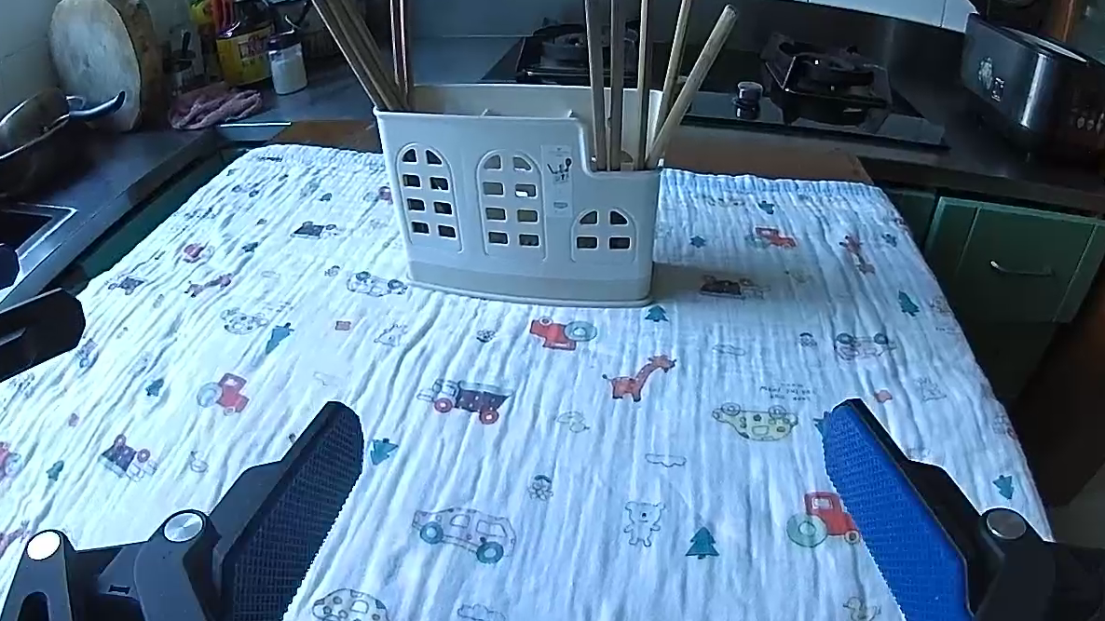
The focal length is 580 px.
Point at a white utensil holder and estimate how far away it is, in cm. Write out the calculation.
Location: (505, 211)
Edges: (393, 189), (658, 198)
Size in pixels = √((658 - 393)² + (198 - 189)²) = 265 px
Physical size ≈ 18.7 cm
Distance from the camera = focal length × physical size / size in pixels = 580 × 18.7 / 265 = 40.9 cm
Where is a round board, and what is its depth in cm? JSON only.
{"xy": [112, 56], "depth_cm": 69.8}
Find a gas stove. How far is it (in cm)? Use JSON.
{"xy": [795, 85], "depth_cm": 89.2}
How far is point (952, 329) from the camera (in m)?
0.395
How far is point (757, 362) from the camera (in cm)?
37.1
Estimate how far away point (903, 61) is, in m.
1.094
